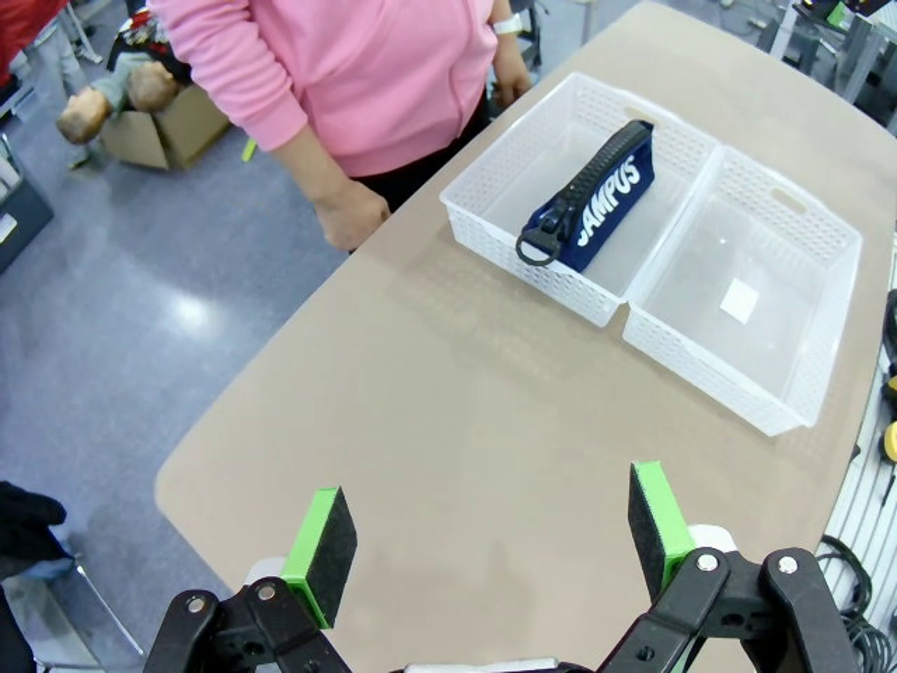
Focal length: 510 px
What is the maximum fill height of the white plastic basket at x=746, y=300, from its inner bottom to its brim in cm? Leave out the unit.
7

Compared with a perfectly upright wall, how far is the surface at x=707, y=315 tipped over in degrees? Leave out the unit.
89

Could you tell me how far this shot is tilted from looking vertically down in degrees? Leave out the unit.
27

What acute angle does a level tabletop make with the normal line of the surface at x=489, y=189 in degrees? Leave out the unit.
12

